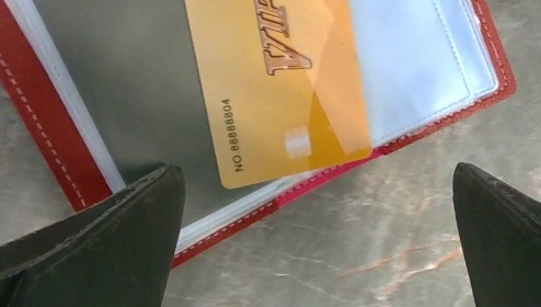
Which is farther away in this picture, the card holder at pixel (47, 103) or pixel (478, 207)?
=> card holder at pixel (47, 103)
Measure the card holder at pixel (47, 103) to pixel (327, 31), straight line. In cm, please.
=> 8.9
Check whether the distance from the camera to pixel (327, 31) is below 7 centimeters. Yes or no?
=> no
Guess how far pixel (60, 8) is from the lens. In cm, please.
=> 14.1
